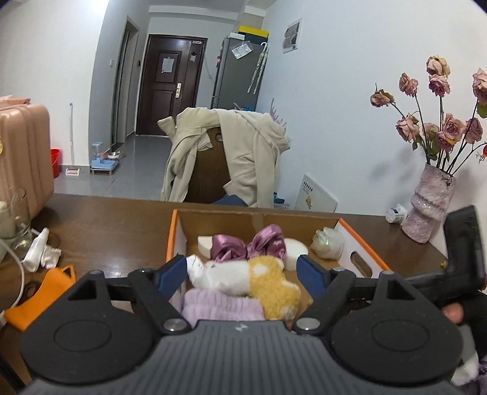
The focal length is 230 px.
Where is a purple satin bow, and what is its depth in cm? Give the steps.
Location: (268, 242)
Edges: (212, 245), (284, 241)
Apparent size = √((284 − 212)² + (245 − 241)²) = 72 px
Real size ≈ 11.3 cm
Distance from the camera = focal length × real size ÷ apparent size = 230 × 11.3 ÷ 72 = 36.1 cm
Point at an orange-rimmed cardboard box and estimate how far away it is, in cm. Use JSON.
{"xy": [359, 258], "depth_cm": 37.2}
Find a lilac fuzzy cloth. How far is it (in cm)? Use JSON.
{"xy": [201, 303], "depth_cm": 23.8}
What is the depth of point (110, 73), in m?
2.296
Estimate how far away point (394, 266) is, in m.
0.434
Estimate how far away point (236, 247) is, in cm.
34.7
